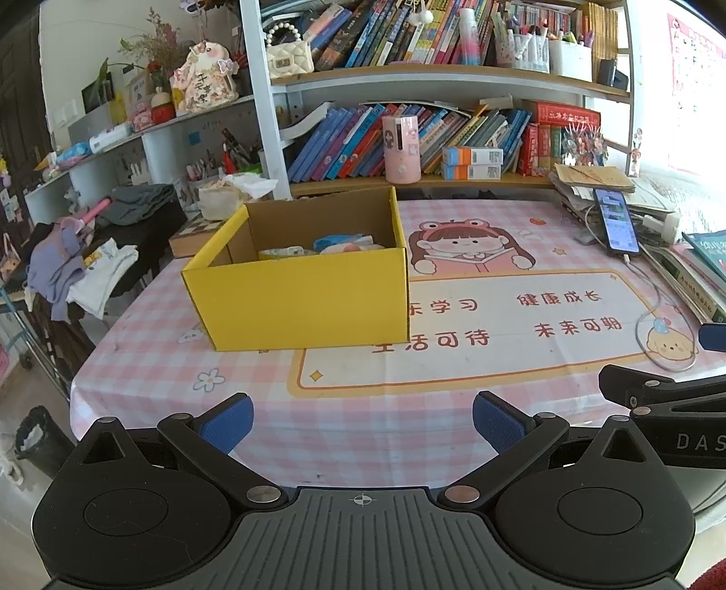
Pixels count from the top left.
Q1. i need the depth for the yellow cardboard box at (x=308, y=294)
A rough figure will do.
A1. 34 centimeters

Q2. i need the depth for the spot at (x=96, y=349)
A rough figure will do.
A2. 42 centimeters

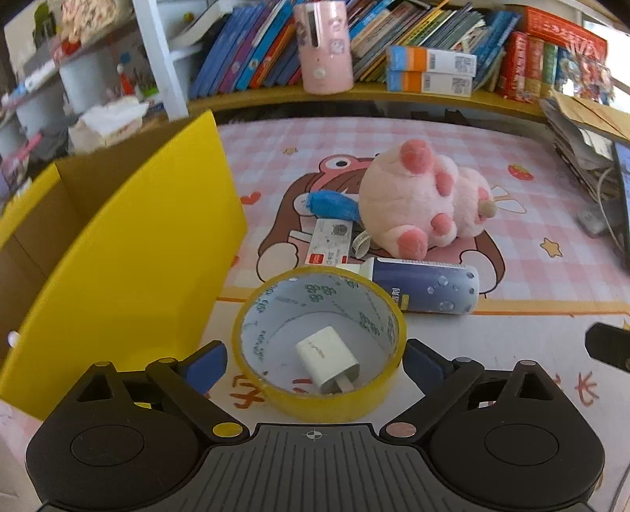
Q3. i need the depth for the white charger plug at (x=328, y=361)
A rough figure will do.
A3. 15 centimeters

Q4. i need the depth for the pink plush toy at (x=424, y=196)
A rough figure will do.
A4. 18 centimeters

